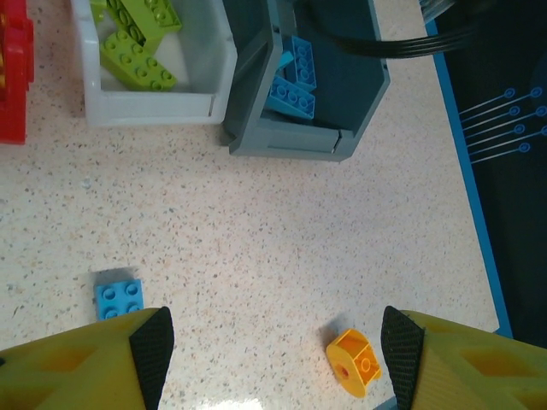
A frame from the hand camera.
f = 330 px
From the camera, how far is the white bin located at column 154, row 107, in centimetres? roughly 27.5 centimetres
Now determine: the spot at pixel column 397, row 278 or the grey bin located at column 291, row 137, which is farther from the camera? the spot at pixel column 397, row 278
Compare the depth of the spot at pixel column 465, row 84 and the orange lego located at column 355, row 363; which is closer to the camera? the orange lego located at column 355, row 363
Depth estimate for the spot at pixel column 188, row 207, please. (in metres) roughly 0.316 metres
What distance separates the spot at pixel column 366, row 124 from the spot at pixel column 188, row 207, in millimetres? roughly 217 millimetres
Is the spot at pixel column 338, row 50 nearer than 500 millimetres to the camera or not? yes
